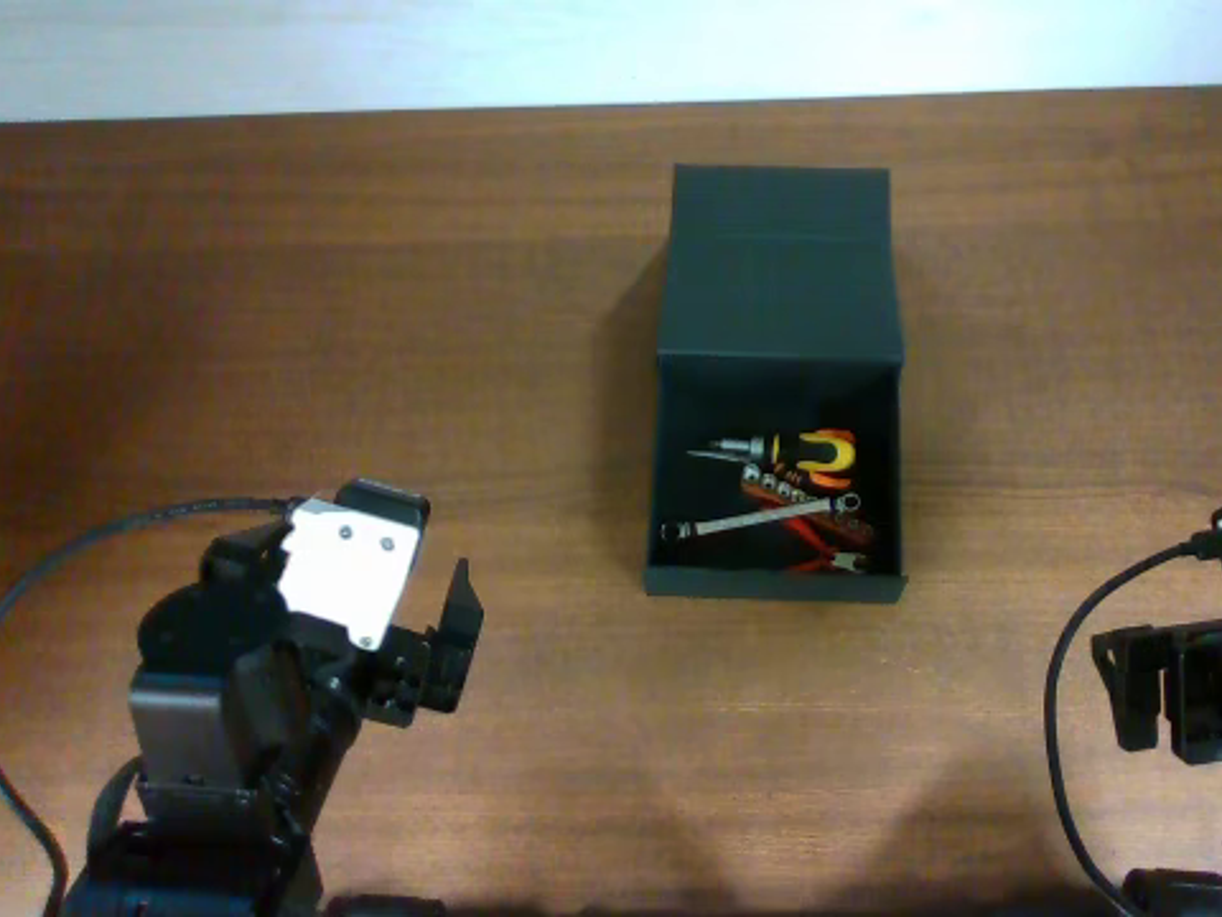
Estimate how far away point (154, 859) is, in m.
0.453
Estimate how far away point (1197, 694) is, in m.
0.586
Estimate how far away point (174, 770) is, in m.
0.459
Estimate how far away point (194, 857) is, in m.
0.455
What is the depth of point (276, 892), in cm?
45.4
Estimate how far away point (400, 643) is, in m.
0.583
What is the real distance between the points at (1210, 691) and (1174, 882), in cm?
18.5
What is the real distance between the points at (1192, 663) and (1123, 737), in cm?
5.9
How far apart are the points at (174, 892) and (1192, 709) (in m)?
0.471
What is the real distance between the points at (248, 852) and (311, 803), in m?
0.051
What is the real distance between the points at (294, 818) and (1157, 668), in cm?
42.6
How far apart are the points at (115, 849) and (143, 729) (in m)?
0.054
